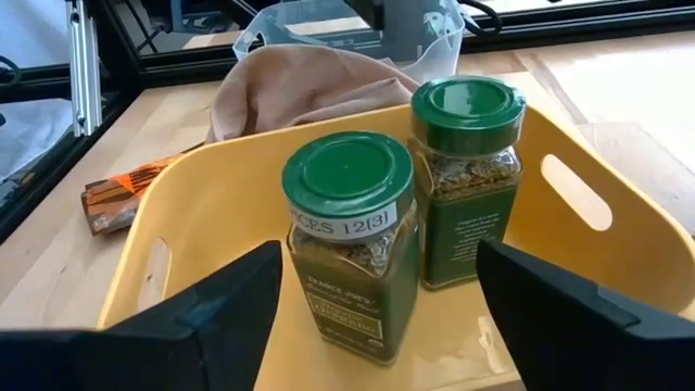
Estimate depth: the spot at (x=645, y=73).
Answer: 34 cm
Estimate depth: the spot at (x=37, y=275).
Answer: 24 cm
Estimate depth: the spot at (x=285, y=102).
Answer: 26 cm
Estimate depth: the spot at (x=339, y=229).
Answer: 11 cm
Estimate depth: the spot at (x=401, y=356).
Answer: 17 cm
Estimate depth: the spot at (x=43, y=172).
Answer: 33 cm
